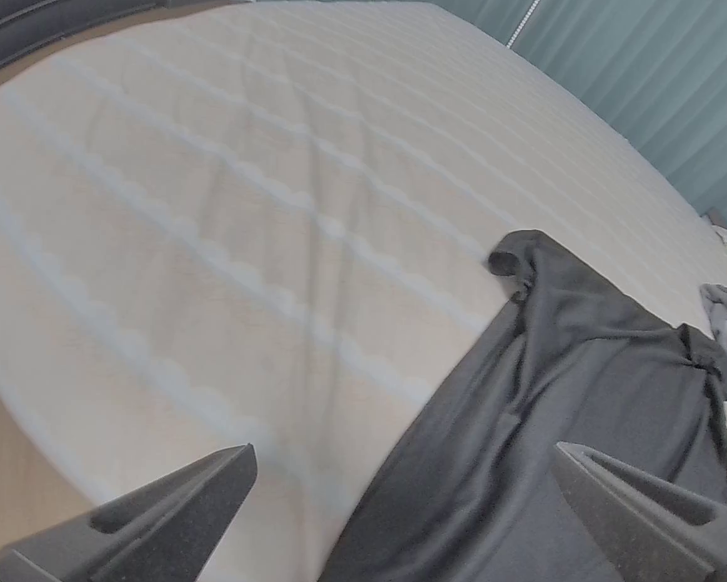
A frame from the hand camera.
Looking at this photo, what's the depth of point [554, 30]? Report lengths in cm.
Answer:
Its depth is about 98.1 cm.
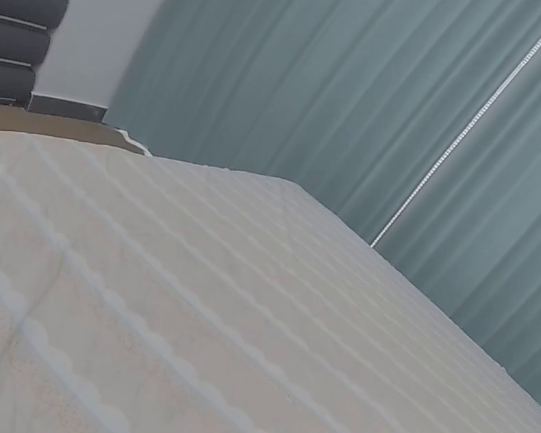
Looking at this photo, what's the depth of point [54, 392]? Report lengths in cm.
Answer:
Its depth is about 18.4 cm.
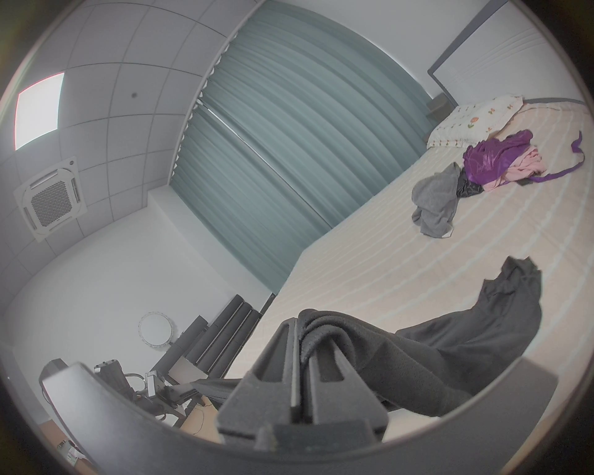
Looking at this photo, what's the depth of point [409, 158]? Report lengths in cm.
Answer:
Its depth is about 121.4 cm.
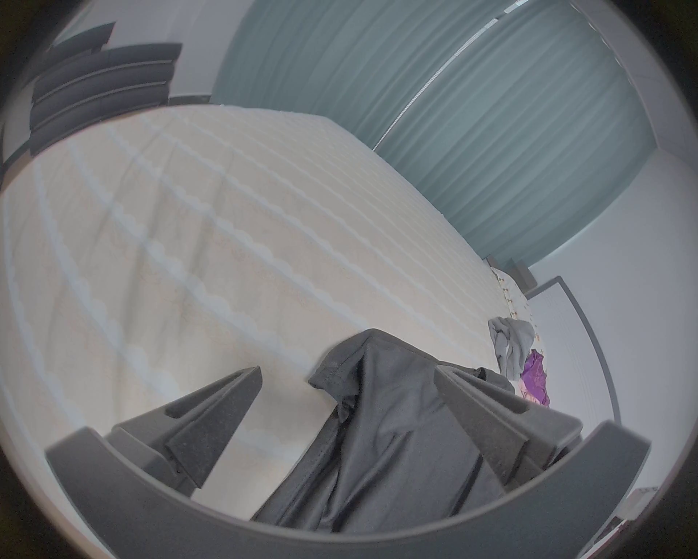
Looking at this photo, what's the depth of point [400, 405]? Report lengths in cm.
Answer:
Its depth is about 17.1 cm.
